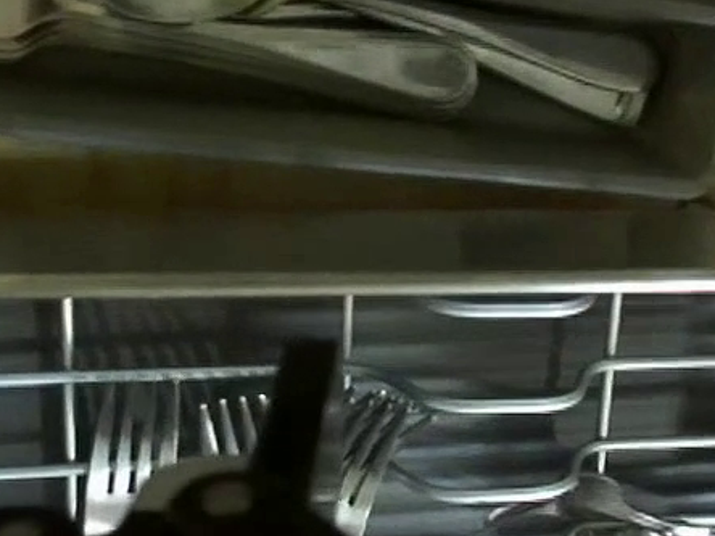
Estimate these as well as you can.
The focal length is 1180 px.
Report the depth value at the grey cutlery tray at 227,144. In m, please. 0.372 m.
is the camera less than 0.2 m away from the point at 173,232 No.
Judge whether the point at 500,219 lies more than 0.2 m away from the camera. Yes.
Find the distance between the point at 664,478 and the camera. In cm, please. 41.3 cm.
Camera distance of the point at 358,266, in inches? 12.3 in.
